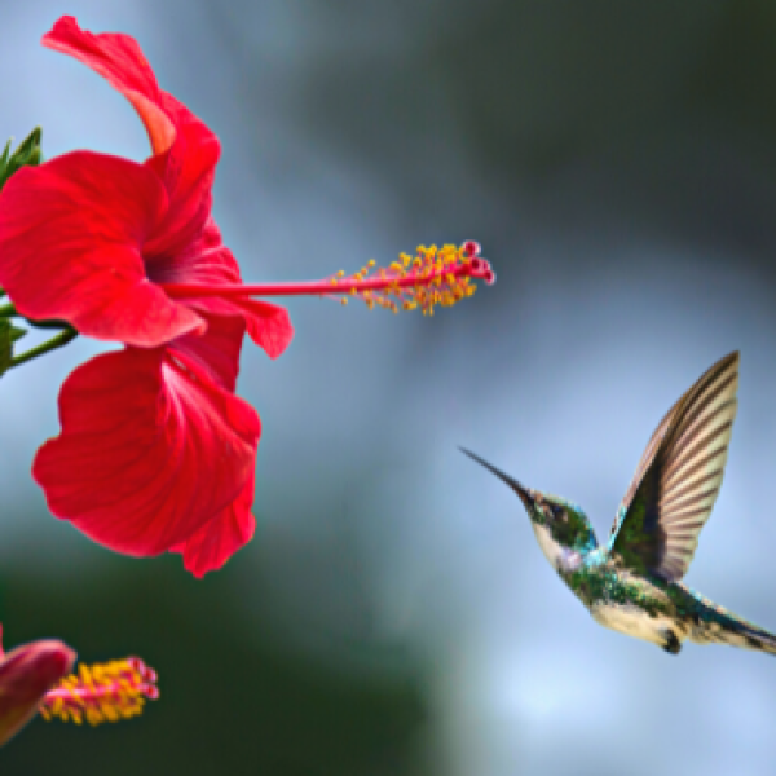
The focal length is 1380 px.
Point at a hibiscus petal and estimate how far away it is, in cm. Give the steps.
Position in the image: (162, 128)
Endpoints: (71, 17), (203, 224)
Span in pixels = sqrt((203 - 71)^2 + (224 - 17)^2) = 246 px
Physical span ≈ 5.6 cm
Distance from the camera = focal length * physical span / span in pixels = 1380 * 5.6 / 246 = 31.4 cm
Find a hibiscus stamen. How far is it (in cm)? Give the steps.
Position in the image: (378, 285)
Endpoints: (168, 295), (494, 274)
Span in pixels = sqrt((494 - 168)^2 + (295 - 274)^2) = 327 px
Physical span ≈ 7.5 cm
Distance from the camera = focal length * physical span / span in pixels = 1380 * 7.5 / 327 = 31.7 cm
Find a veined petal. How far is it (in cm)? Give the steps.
Position in the image: (146, 452)
Endpoints: (43, 488), (255, 413)
Span in pixels = sqrt((255 - 43)^2 + (488 - 413)^2) = 225 px
Physical span ≈ 4.6 cm
Distance from the camera = focal length * physical span / span in pixels = 1380 * 4.6 / 225 = 28.2 cm
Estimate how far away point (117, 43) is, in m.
0.32
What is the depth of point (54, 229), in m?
0.28
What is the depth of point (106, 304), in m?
0.28
